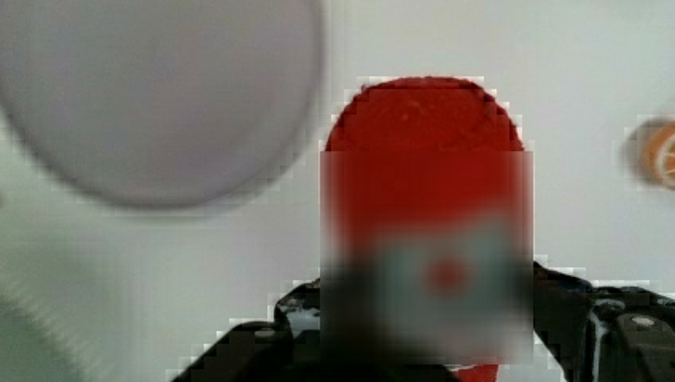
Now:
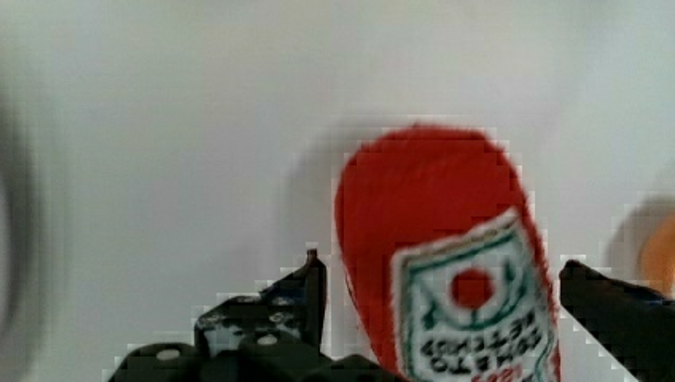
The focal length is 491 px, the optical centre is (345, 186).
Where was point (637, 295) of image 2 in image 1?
on the gripper
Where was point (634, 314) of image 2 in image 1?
on the gripper
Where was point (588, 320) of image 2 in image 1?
on the gripper
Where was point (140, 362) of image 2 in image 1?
on the gripper
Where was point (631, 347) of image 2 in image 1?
on the gripper
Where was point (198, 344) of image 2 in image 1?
on the gripper
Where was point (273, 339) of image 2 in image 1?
on the gripper
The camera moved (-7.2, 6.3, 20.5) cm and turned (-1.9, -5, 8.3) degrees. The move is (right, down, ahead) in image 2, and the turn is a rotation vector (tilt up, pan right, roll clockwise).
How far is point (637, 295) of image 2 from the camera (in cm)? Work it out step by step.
In image 1: it moves with the camera, so can't triangulate
Depth ≈ 13.2 cm
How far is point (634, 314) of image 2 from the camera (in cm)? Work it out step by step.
In image 1: it moves with the camera, so can't triangulate
Depth ≈ 12.7 cm
